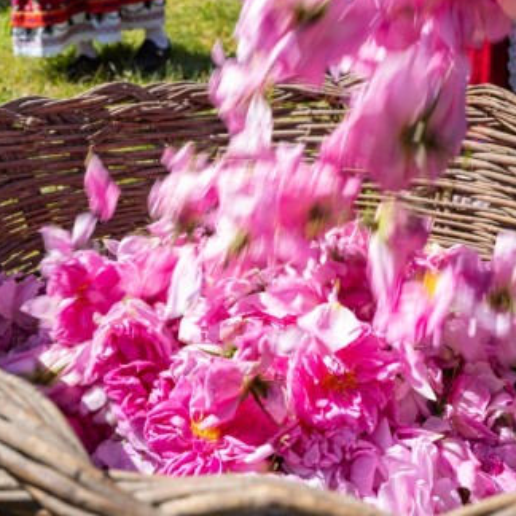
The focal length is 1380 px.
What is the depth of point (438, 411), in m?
0.90
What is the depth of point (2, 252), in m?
1.04
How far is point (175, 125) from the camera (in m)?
1.11
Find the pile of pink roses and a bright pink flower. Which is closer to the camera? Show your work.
Pile of pink roses: pixel (311, 341), depth ~ 87.5 cm
Bright pink flower: pixel (406, 117), depth ~ 78.5 cm
Compare the depths: 78.5 < 87.5
Closer: bright pink flower
